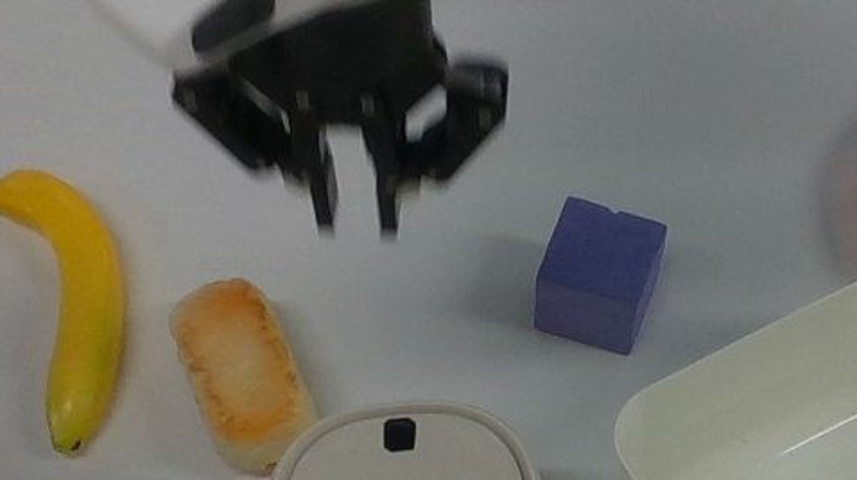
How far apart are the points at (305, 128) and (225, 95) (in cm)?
3.5
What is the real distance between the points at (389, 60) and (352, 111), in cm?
5.7
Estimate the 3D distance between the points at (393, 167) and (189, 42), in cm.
16.5
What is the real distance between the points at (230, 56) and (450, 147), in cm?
9.4
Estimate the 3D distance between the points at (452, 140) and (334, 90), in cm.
7.4
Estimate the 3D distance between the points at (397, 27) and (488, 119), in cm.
7.0
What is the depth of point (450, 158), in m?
0.662
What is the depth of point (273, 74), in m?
0.590
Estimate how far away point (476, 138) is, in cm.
65.0
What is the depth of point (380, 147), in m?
0.650
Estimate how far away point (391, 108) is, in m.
0.638
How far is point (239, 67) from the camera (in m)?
0.621
